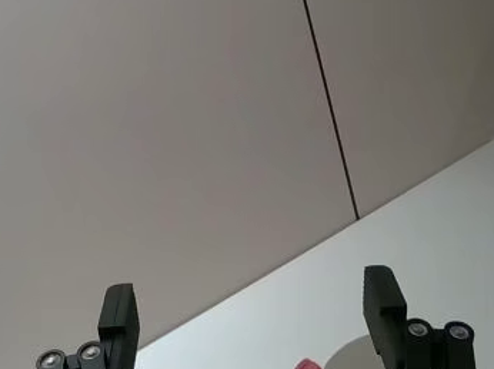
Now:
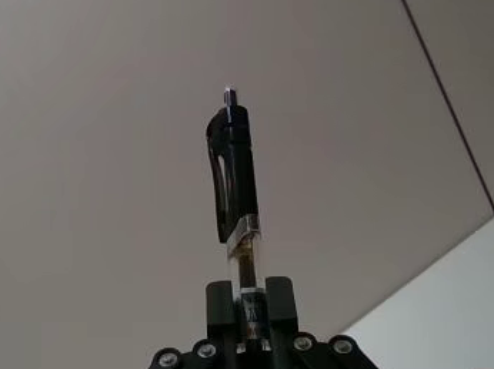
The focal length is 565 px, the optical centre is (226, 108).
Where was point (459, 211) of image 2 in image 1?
[324, 213]
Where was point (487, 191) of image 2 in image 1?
[352, 198]
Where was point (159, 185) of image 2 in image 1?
[43, 154]
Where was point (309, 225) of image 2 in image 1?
[185, 210]
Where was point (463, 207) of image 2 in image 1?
[329, 210]
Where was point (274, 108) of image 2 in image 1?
[169, 95]
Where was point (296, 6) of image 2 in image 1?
out of view
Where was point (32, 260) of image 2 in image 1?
out of view
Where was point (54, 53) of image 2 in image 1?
out of view
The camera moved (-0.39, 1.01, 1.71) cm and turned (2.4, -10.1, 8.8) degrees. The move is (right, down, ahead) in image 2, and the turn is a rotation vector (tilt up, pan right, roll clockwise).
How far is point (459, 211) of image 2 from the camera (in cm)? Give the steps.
In image 1: (324, 213)
Lens distortion: small
Without the rotation = (324, 213) rotated by (-2.4, 10.1, -8.8) degrees = (450, 218)
Parallax in x = 450 − 459 = -9 px, too small to triangulate
Depth ≈ 60.4 cm
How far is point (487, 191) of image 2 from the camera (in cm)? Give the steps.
In image 1: (352, 198)
Lens distortion: small
Without the rotation = (352, 198) rotated by (-2.4, 10.1, -8.8) degrees = (478, 199)
Parallax in x = 478 − 487 = -9 px, too small to triangulate
Depth ≈ 61.6 cm
